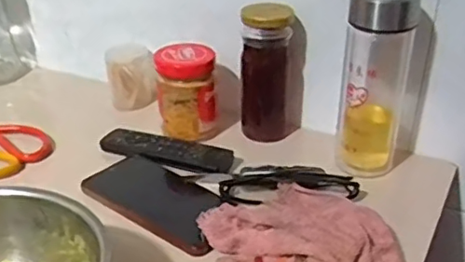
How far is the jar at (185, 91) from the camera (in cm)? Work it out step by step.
Edges: (183, 42), (187, 140)
True span ≈ 11.3 cm
Apparent span = sqrt((187 - 183)^2 + (140 - 42)^2) = 98 px
Focal length ≈ 580 px
Depth = focal length * true span / apparent span = 580 * 11.3 / 98 = 66.9 cm
